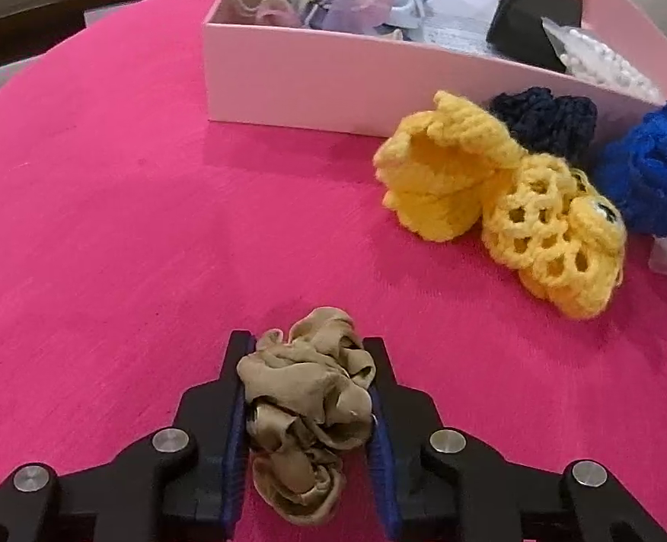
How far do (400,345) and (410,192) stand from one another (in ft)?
0.172

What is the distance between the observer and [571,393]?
0.138 m

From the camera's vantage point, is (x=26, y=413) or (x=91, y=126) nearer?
(x=26, y=413)

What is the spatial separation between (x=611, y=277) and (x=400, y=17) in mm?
179

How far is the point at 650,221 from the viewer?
15.9 cm

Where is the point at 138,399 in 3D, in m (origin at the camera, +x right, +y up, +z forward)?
(-0.054, -0.037, 0.123)

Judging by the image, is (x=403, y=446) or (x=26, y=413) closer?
(x=403, y=446)

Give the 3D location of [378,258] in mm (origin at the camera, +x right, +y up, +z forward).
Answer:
(15, 4, 161)

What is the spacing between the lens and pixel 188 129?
18.8cm

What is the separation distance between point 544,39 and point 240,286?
22.0 centimetres

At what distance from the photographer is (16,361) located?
12.2cm

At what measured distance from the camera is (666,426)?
0.133 m

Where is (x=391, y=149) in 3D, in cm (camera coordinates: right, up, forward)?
(1.9, 3.8, 14.5)

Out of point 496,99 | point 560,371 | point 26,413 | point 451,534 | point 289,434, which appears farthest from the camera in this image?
point 496,99

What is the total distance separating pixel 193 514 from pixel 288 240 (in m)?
0.107

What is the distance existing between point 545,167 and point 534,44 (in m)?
0.139

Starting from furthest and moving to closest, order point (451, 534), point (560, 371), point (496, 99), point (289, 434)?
point (496, 99) > point (560, 371) > point (289, 434) > point (451, 534)

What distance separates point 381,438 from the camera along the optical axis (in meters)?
0.085

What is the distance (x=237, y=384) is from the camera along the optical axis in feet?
0.319

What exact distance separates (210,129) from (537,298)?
14.7 centimetres

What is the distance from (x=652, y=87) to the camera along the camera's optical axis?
201mm

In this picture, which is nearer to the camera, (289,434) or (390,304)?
(289,434)

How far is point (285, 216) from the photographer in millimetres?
167
